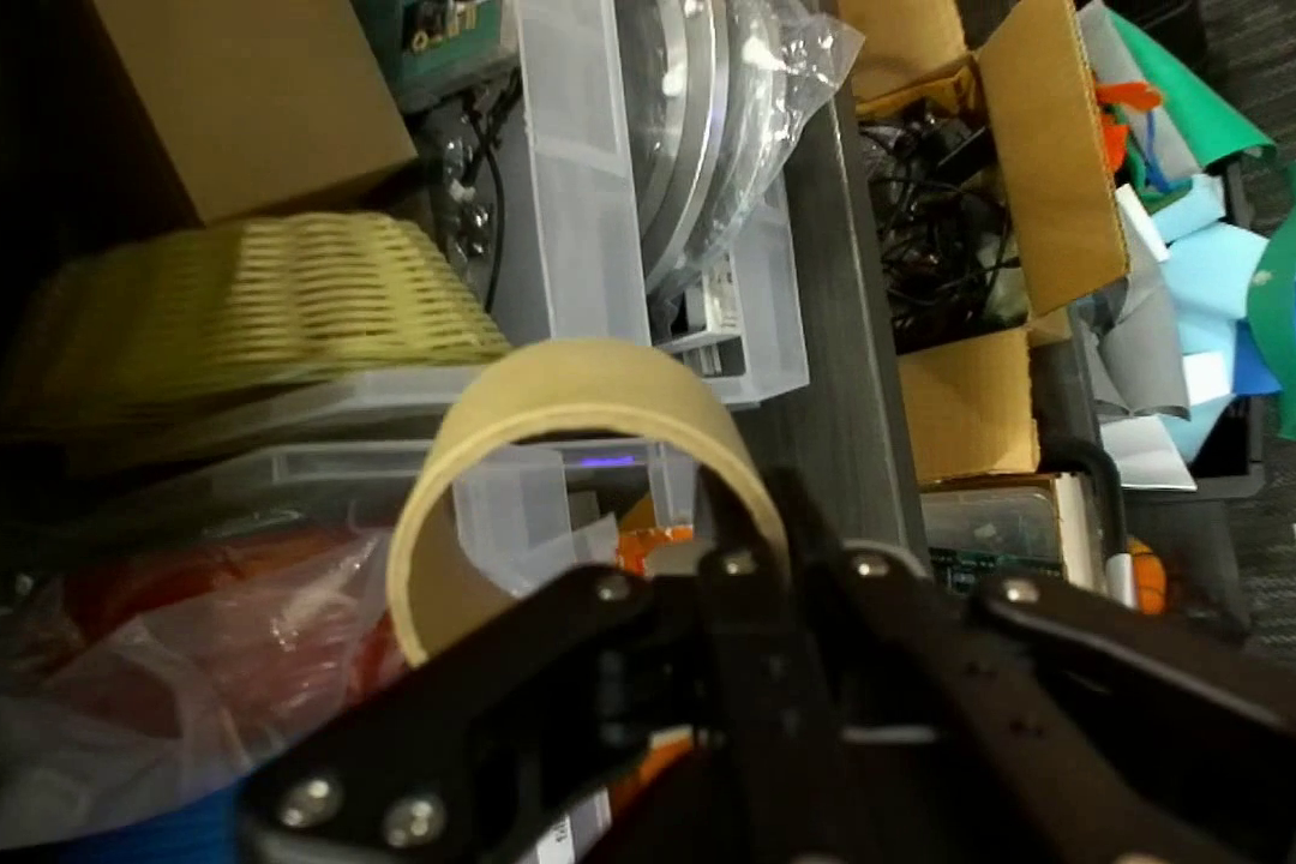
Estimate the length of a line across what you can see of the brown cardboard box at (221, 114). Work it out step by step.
True span: about 12.6 cm
Opposite edges: (75, 117), (397, 112)
Span in pixels = sqrt((397 - 75)^2 + (117 - 112)^2) = 322 px
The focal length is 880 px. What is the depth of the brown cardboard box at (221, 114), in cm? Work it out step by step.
Depth = focal length * true span / span in pixels = 880 * 12.6 / 322 = 34.4 cm
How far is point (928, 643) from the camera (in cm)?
10.2
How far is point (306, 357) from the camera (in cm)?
28.1
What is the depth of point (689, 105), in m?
0.359
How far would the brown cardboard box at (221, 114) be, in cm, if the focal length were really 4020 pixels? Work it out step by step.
Depth = focal length * true span / span in pixels = 4020 * 12.6 / 322 = 157.3 cm
